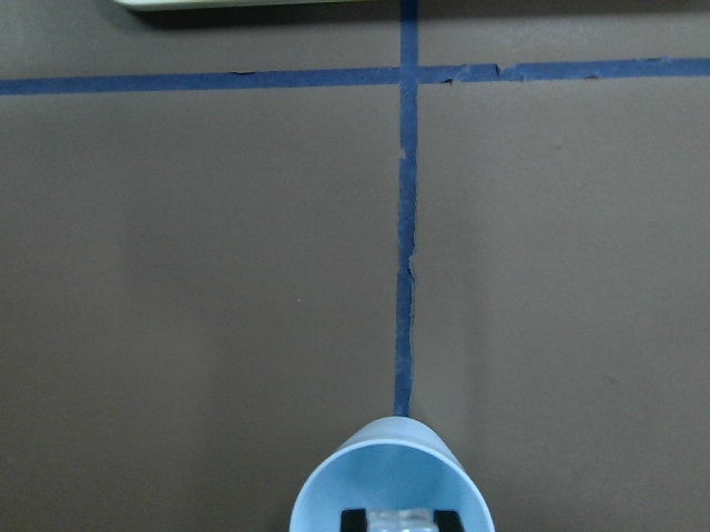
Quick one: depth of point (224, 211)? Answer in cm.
roughly 29.3 centimetres
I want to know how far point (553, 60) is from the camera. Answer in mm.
roughly 277 millimetres
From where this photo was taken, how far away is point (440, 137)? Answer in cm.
roughly 28.1 centimetres
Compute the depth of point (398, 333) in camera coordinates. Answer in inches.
roughly 11.0 inches
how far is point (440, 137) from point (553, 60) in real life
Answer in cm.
roughly 7.3 centimetres
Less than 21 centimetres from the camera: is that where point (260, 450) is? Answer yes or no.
no
